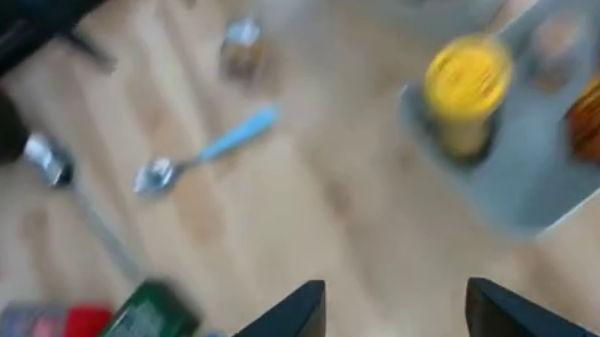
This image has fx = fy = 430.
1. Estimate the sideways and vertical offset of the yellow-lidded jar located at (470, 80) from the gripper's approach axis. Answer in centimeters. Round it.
right by 5 / up by 5
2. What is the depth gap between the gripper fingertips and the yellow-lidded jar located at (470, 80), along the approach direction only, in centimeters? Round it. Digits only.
18
